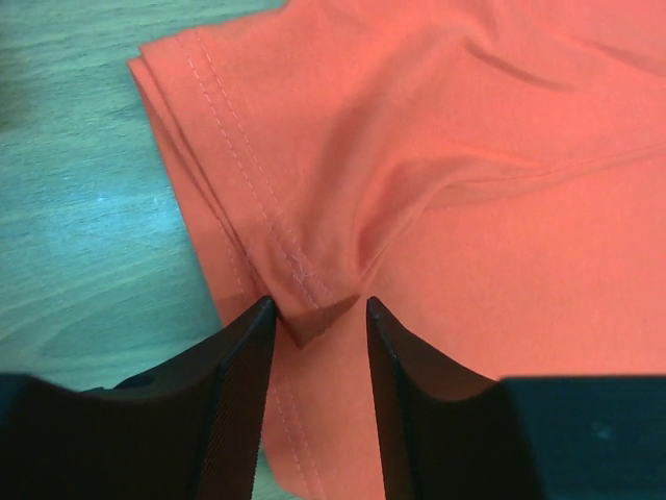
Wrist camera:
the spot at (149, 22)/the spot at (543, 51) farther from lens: the spot at (543, 51)
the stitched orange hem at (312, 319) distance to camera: 158 mm
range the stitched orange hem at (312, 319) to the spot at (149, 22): 120 mm
